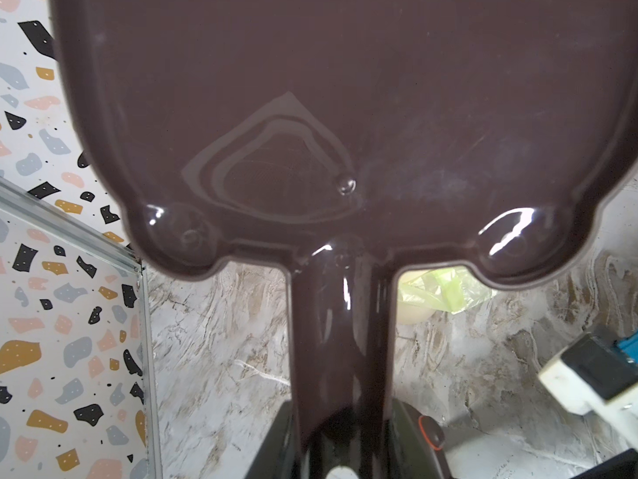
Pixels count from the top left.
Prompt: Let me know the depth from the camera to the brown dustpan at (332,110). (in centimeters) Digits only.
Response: 7.3

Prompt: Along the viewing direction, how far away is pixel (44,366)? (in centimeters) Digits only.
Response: 46.3

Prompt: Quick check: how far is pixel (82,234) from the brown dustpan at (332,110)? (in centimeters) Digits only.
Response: 72.8

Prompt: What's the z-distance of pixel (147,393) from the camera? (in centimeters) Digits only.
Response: 58.8

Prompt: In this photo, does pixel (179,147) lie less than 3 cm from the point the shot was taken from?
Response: No.

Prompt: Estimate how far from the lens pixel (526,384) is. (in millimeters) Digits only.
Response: 334

